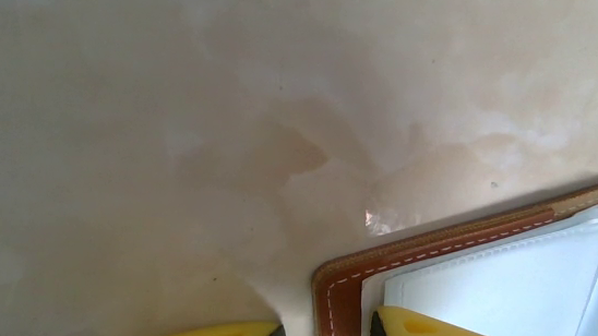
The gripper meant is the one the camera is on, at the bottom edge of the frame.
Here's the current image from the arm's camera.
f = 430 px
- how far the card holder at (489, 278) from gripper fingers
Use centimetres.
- About 4cm.
